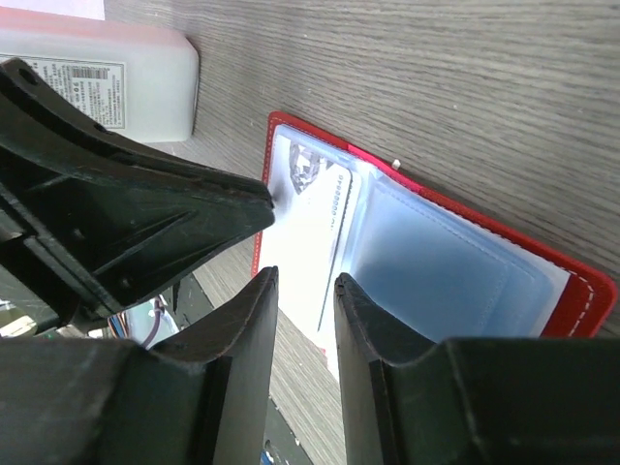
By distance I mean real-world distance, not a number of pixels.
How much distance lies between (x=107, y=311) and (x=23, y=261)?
0.122ft

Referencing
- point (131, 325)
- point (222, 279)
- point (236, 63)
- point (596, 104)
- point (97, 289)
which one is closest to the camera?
point (596, 104)

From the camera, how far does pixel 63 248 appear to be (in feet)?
0.465

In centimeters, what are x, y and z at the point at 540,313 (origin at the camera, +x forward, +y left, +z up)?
(9.7, -5.9, -2.1)

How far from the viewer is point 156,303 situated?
20.30 inches

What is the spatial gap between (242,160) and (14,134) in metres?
0.129

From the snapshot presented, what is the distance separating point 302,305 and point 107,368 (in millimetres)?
161

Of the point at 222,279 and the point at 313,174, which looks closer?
the point at 313,174

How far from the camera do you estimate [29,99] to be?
0.473 feet

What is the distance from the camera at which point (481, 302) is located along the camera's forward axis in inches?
4.35

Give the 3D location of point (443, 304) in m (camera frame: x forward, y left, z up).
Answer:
(0.122, -0.042, -0.023)

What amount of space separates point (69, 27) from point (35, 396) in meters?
0.270

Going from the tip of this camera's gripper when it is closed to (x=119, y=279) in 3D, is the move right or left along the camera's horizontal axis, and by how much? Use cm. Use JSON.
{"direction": "left", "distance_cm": 8.2}

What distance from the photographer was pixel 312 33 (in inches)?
6.41

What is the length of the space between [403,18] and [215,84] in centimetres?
16.4

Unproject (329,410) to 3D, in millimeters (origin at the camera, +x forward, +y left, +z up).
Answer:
(201, -10, -95)

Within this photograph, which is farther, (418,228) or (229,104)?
(229,104)

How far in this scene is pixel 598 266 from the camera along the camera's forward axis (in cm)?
8.9

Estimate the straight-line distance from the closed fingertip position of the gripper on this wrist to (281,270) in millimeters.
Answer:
56

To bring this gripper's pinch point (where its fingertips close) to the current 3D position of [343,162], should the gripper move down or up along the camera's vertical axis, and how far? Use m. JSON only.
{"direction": "up", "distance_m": 0.046}

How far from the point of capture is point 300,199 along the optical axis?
0.179 metres

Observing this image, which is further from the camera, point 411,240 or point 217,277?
point 217,277

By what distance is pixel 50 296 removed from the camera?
5.86 inches

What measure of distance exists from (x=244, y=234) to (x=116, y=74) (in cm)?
15.4

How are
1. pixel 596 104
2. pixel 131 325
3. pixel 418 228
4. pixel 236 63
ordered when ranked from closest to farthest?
pixel 596 104 → pixel 418 228 → pixel 236 63 → pixel 131 325

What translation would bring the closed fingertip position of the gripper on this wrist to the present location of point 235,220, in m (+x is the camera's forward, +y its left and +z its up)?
(0.023, 0.031, 0.023)

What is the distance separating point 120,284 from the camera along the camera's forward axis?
16.6 cm
